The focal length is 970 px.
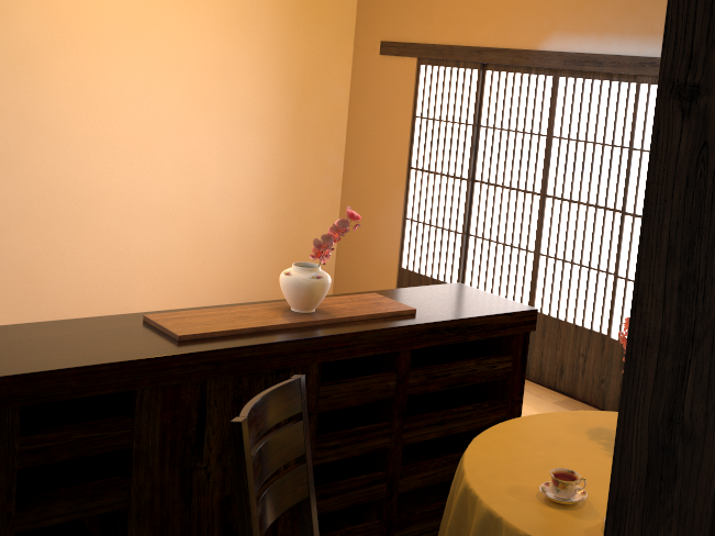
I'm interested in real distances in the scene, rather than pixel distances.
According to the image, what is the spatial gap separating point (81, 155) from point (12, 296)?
1002mm

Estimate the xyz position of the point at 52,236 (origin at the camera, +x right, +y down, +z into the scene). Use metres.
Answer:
(-2.00, -0.21, 6.53)

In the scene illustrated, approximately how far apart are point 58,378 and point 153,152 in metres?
4.15

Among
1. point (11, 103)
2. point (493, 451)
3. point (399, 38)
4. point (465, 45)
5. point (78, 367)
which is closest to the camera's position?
point (78, 367)

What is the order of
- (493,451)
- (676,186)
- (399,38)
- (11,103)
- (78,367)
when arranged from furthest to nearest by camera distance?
(399,38), (11,103), (493,451), (78,367), (676,186)

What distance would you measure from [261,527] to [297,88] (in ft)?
16.6

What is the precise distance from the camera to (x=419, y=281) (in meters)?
7.15

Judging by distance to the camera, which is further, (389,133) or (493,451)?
(389,133)

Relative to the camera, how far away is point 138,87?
262 inches

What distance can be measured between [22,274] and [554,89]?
11.9 feet

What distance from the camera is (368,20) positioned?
7.43m

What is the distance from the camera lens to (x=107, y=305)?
6871 millimetres

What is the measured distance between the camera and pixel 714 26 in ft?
2.49

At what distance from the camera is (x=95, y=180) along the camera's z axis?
6614 mm

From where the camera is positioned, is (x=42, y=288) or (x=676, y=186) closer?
(x=676, y=186)

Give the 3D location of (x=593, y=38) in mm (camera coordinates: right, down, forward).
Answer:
(1416, -1371, 5680)

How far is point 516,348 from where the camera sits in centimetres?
402

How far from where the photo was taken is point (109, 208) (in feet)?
22.0

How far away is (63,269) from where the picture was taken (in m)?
6.63

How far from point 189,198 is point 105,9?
1.44 meters

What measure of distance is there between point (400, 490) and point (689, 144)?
3.16 m

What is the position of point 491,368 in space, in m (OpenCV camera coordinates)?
(0.54, 0.40, 3.96)

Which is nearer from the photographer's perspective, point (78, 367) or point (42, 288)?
point (78, 367)
